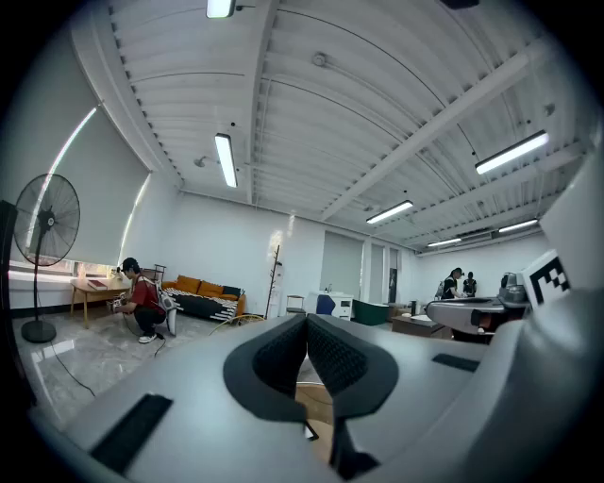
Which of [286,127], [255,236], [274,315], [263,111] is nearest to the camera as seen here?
[263,111]

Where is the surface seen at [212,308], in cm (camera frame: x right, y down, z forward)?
(-167.0, 119.9, 218.9)

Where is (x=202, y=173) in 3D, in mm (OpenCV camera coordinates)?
(-2214, -1497, 2515)

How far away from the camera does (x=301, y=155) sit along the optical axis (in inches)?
78.02

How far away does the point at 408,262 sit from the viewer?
15.860ft

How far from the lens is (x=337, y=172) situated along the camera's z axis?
2.234 m

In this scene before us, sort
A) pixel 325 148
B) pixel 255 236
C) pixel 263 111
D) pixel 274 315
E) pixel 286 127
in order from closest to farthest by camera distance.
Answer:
pixel 263 111, pixel 286 127, pixel 325 148, pixel 274 315, pixel 255 236

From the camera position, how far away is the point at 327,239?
13.086 ft

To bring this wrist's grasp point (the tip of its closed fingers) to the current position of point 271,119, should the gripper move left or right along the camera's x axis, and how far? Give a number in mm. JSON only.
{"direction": "left", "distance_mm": 427}

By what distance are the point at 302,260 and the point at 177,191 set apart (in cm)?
368.9

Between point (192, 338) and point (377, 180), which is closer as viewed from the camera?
point (192, 338)

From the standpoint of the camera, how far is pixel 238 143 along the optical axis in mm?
1815

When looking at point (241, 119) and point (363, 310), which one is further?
point (363, 310)

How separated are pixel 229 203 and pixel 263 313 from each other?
2.809 m

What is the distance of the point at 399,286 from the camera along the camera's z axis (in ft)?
14.842

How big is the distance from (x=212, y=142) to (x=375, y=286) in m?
5.405

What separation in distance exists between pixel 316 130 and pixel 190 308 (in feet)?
11.462

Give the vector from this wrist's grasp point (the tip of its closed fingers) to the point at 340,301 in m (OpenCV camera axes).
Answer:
(0.827, 1.353, 3.067)

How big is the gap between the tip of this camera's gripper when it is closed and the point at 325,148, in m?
2.213

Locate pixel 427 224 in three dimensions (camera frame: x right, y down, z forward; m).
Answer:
(3.395, -0.501, 3.202)

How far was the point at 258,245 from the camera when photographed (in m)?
3.304

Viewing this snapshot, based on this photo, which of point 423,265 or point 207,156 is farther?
point 423,265

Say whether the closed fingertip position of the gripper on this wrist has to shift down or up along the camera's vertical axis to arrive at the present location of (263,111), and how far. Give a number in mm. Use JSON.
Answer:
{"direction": "up", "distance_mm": 1614}

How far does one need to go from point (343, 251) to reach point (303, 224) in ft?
4.645

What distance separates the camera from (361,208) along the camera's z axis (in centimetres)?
322.7

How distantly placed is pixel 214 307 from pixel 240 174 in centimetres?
258.3

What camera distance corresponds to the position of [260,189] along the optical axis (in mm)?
2997
